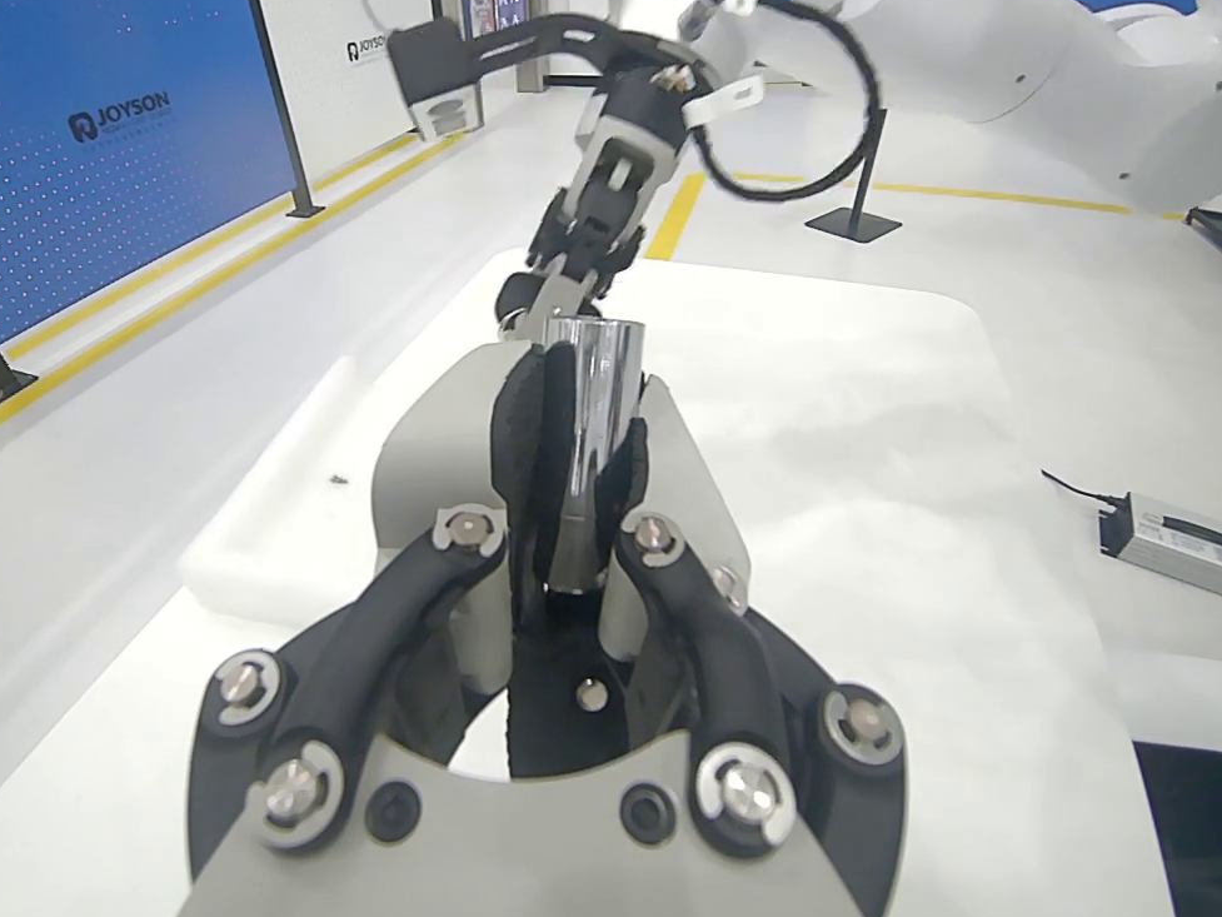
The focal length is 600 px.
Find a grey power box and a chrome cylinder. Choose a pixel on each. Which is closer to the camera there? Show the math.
Grey power box: at (1155, 548), depth ≈ 105.2 cm
Chrome cylinder: at (604, 347), depth ≈ 10.6 cm
Depths: 10.6 < 105.2
Closer: chrome cylinder
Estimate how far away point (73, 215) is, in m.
1.910
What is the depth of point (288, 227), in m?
2.748
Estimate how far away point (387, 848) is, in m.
0.057
